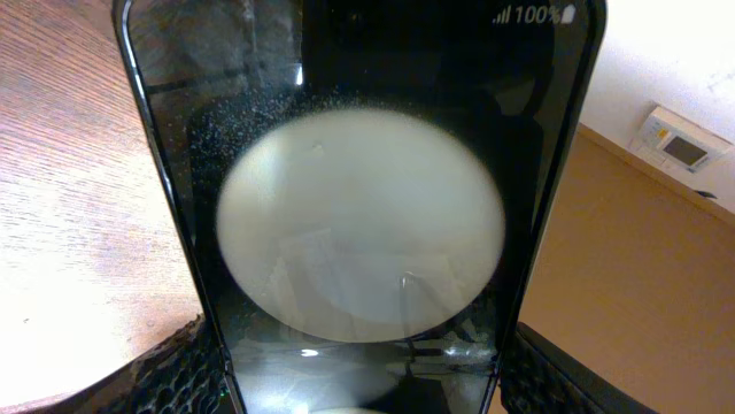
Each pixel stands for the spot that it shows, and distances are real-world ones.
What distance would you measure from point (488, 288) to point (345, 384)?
4.8 centimetres

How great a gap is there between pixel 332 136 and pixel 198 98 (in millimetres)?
24

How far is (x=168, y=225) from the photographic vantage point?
0.275 meters

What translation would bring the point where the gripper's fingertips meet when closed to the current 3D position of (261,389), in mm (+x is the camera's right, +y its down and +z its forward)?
(-28, 15, 5)

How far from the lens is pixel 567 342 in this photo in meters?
0.768

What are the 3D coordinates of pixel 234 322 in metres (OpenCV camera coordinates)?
(-0.032, 0.027, 0.088)

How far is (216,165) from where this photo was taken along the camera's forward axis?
0.225 ft

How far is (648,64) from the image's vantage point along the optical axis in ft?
1.869

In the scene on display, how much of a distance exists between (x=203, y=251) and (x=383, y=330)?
0.044 m

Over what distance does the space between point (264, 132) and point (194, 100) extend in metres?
0.013

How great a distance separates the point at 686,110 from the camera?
1.934 ft

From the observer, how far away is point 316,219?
73 mm

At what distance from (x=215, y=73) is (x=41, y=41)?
158 mm

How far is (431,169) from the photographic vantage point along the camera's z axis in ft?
0.228

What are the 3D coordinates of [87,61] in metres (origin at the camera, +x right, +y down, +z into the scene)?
(-0.132, -0.069, 0.173)

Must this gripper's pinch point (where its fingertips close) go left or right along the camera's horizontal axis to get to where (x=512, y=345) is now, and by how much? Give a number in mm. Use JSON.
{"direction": "right", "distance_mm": 36}

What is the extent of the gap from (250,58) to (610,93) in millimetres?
827

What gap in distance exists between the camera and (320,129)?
0.216 ft

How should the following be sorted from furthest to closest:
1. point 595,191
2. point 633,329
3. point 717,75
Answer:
point 595,191 > point 633,329 > point 717,75

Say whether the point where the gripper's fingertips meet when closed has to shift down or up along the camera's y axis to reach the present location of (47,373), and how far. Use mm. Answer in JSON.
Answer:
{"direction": "down", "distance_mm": 97}

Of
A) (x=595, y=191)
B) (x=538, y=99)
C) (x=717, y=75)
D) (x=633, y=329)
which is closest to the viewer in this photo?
(x=538, y=99)

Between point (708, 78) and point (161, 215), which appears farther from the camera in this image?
point (708, 78)

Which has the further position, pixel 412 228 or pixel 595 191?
pixel 595 191

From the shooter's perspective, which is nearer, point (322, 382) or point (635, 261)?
point (322, 382)

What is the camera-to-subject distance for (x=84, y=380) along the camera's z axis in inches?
13.00

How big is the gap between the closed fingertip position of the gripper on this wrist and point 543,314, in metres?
0.819

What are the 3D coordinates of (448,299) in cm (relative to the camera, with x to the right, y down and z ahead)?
(1.8, 2.0, 8.4)
